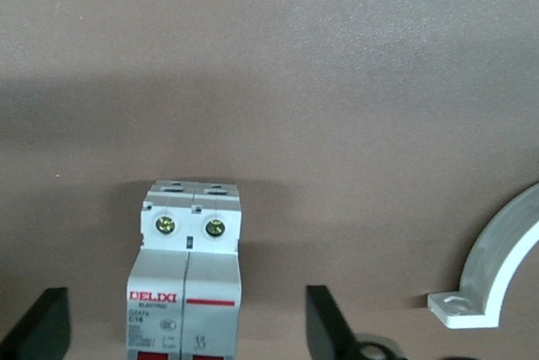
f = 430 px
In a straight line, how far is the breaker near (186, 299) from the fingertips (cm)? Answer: 3.2
